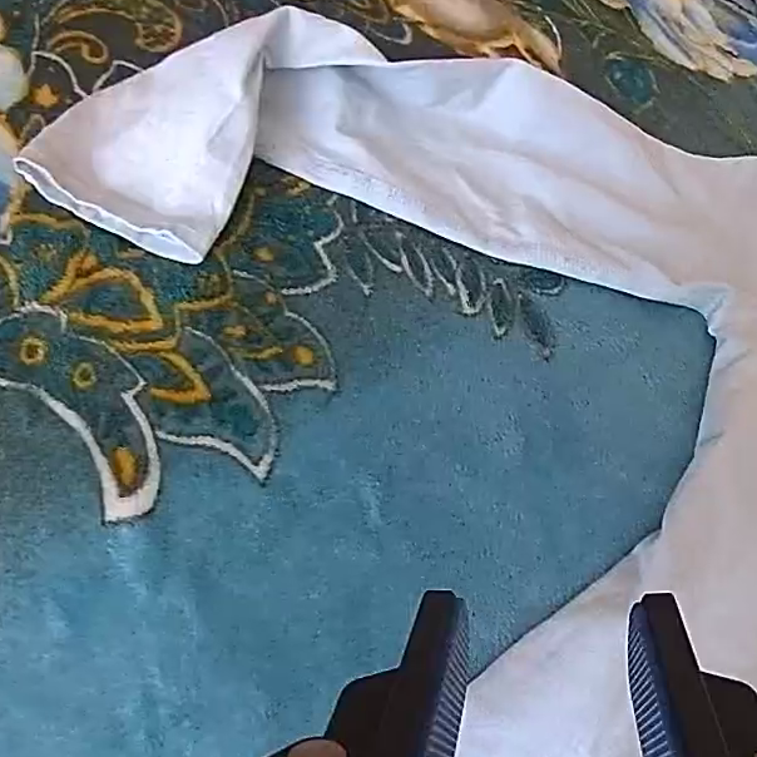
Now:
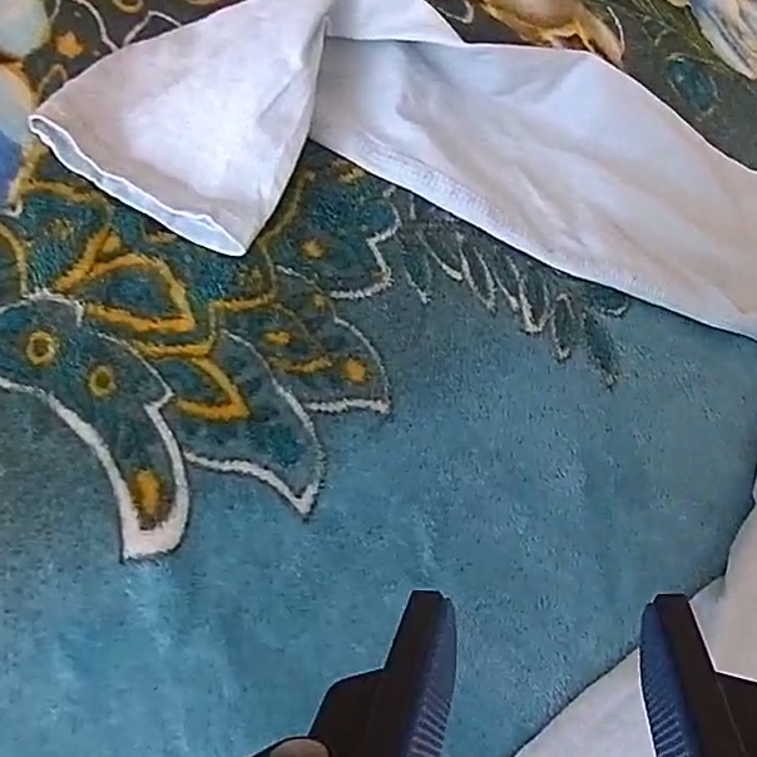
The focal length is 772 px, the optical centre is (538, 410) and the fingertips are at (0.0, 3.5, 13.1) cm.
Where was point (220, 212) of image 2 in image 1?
[179, 227]
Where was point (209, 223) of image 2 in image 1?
[171, 237]
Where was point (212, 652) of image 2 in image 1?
[182, 599]
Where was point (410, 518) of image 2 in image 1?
[357, 480]
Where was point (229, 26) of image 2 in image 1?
[179, 67]
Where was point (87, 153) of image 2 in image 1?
[64, 187]
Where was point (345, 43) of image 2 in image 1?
[285, 72]
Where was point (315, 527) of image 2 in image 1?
[270, 490]
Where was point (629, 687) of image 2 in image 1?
[569, 627]
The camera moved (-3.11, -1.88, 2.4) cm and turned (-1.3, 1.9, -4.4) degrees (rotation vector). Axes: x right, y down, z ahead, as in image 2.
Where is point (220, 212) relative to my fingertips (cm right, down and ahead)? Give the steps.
Same point in image 1: (179, 227)
Lens distortion: too large to triangulate
Estimated depth ~ 20.1 cm
Right of the camera ~ -9.0 cm
Down from the camera ~ -5.6 cm
From the fingertips = (right, down, depth) - fingertips = (-9.0, -5.6, 20.1) - (0.0, 3.5, 13.1) = (-9.0, -9.1, 7.0) cm
Between the fingers? no
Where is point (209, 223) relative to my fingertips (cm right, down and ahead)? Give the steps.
Same point in image 1: (171, 237)
Lens distortion: too large to triangulate
Estimated depth ~ 19.9 cm
Right of the camera ~ -9.3 cm
Down from the camera ~ -5.3 cm
From the fingertips = (right, down, depth) - fingertips = (-9.3, -5.3, 19.9) - (0.0, 3.5, 13.1) = (-9.3, -8.8, 6.8) cm
Between the fingers? no
